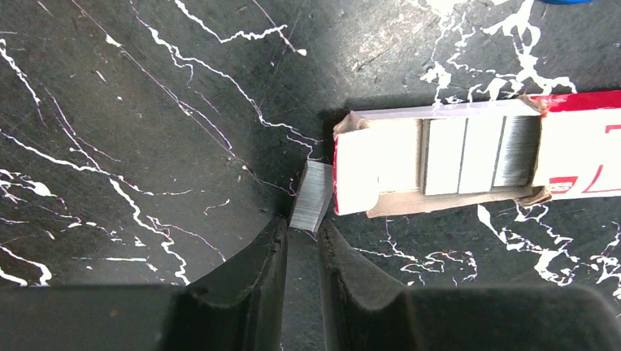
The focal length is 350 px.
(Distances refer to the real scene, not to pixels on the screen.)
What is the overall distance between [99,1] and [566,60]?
0.150 meters

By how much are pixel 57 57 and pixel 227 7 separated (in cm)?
5.7

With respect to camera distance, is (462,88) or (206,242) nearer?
(462,88)

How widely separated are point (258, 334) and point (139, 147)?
0.091m

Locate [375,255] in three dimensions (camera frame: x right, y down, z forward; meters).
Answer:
(0.030, 0.037, 0.162)

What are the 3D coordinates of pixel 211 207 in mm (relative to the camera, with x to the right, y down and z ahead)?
(-40, 13, 143)

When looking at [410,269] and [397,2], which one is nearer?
[397,2]

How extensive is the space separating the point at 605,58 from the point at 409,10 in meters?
0.071

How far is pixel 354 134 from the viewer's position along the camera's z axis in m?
0.115

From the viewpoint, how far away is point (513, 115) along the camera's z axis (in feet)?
0.383

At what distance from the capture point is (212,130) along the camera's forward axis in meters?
0.125

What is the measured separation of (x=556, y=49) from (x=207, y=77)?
0.381ft

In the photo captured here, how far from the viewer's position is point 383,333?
0.137 feet

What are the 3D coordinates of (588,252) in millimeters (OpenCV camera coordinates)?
(135, 37, 169)

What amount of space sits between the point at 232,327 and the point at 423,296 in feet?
0.086

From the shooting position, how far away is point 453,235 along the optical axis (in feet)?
0.519

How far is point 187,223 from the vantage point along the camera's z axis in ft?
0.480

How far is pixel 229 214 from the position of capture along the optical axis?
5.71 inches

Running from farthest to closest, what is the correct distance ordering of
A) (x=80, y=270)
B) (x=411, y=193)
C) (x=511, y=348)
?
(x=80, y=270)
(x=411, y=193)
(x=511, y=348)

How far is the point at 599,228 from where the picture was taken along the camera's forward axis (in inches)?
6.33

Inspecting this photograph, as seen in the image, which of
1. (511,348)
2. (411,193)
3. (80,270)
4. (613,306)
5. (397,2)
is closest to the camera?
(511,348)

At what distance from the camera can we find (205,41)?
0.110 meters
